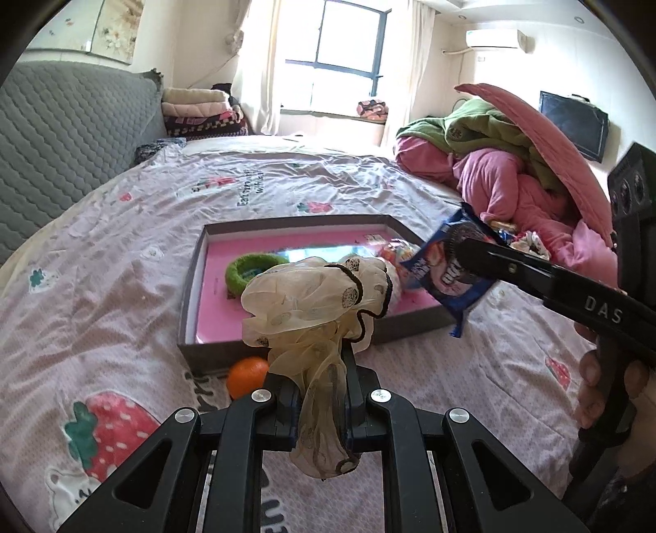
How far is pixel <363, 360> from me, looking through this camera?
=> 0.209 m
Can you tell me whether pixel <468, 267> or pixel <359, 158> is closer to the camera?
=> pixel <468, 267>
Which lies at the greater depth: pixel <353, 148> or pixel <470, 109>?
=> pixel <353, 148>
Let me know the depth of pixel <207, 405>.
=> 0.157 m
